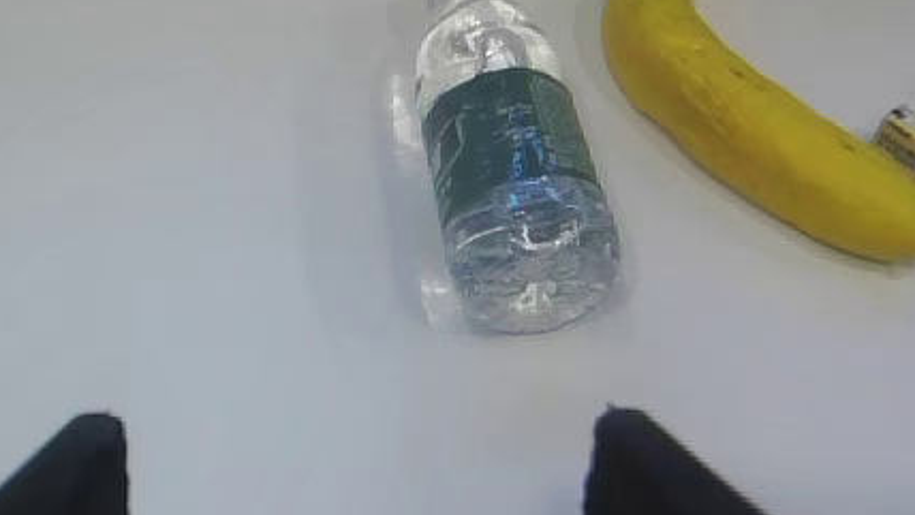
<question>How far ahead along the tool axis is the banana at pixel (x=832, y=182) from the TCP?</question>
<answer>26.3 centimeters</answer>
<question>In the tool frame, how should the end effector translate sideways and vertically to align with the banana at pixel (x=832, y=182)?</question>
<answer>right by 17.6 centimeters, down by 5.5 centimeters</answer>
